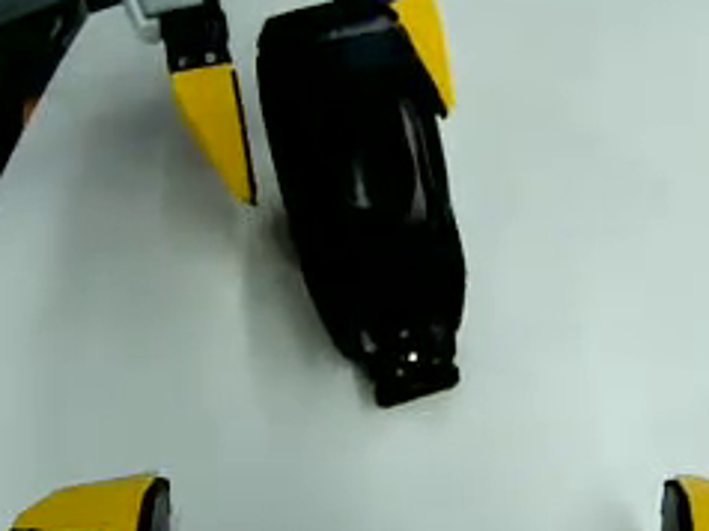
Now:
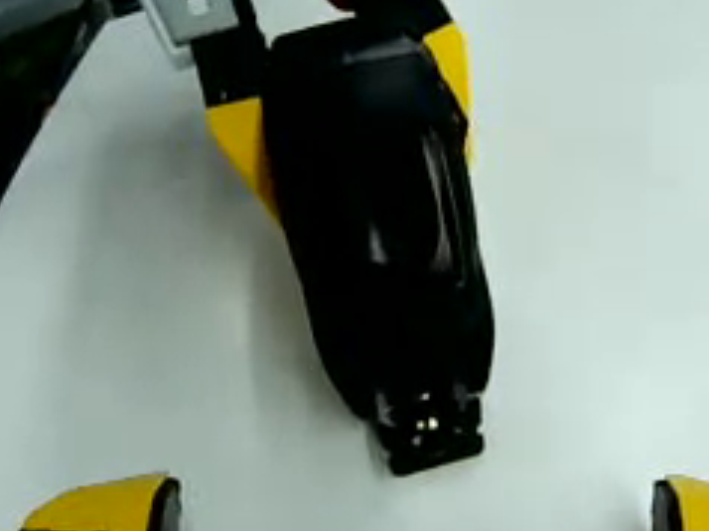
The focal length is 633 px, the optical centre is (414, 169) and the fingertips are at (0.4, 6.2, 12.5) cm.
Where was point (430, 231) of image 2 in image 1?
[407, 186]
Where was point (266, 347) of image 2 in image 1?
[260, 311]
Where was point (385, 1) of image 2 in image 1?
out of view
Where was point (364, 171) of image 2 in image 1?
[349, 127]
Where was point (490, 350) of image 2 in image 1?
[462, 292]
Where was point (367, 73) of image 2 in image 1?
[350, 46]
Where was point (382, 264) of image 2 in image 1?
[365, 208]
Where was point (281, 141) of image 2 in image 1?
[273, 105]
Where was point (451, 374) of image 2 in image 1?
[428, 316]
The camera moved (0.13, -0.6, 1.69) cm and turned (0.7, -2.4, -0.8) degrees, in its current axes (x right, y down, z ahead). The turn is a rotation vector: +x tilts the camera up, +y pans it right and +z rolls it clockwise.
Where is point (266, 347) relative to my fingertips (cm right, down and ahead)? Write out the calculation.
In image 1: (260, 311)
Lens distortion: small
Corrected for the turn = (260, 311) rotated by (-0.7, 2.4, 0.8) degrees = (285, 316)
Disparity in y = 316 - 347 = -31 px
Pixels from centre = 316 - 169 = 147 px
Depth = (focal length · move down - pixels from centre · move ahead) / disparity = (633 · (-0.6) - 147 · 1.69) / (-31) = (-379.8 - 248.43) / (-31) = -628.23 / (-31) = 20.3 cm
Right of the camera ≈ -5.0 cm
Down from the camera ≈ 6.0 cm
Offset = (right, down, depth) - fingertips = (-5.0, 6.0, 20.3) - (0.4, 6.2, 12.5) = (-5.4, -0.2, 7.8) cm
Between the fingers? no
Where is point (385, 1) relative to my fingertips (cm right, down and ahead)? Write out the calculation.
In image 1: out of view, so can't triangulate
Depth by eye ≈ 20.4 cm
Right of the camera = (x - centre x) · depth / focal length = (385 - 414) · 20.4 / 633 = -0.9 cm
Down from the camera = (y - centre y) · depth / focal length = (1 - 169) · 20.4 / 633 = -5.4 cm
Offset = (right, down, depth) - fingertips = (-0.9, -5.4, 20.4) - (0.4, 6.2, 12.5) = (-1.3, -11.6, 7.9) cm
Between the fingers? no
